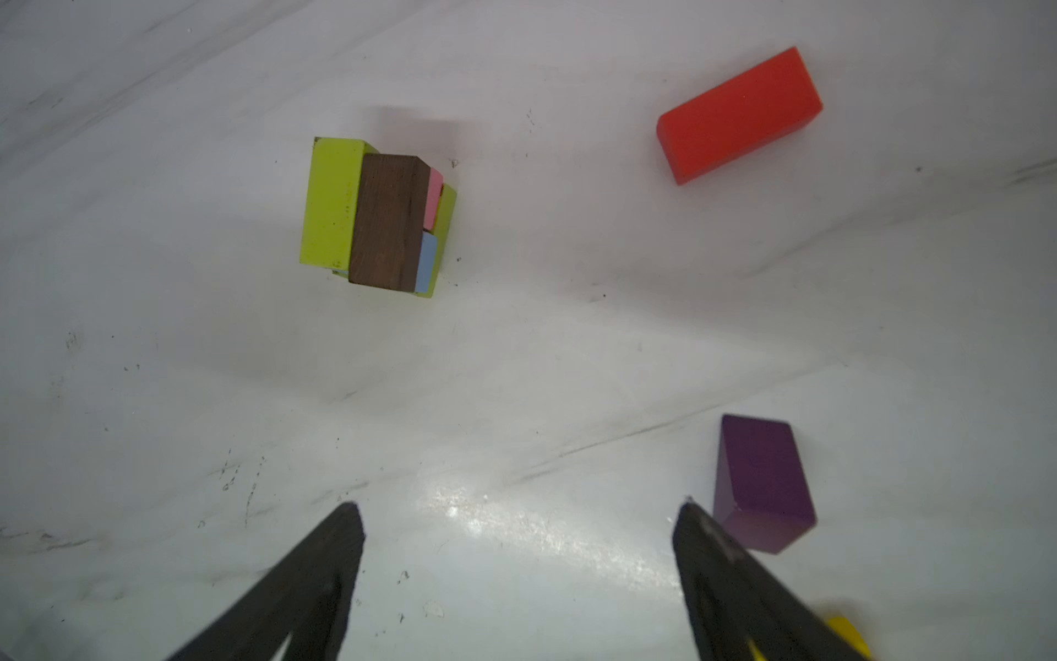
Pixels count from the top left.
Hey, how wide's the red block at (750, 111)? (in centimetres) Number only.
3.2

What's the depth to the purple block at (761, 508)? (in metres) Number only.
0.150

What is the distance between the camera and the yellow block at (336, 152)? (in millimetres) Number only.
182

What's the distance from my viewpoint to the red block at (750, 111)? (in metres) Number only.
0.166

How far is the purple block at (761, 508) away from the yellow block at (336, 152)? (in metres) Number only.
0.241

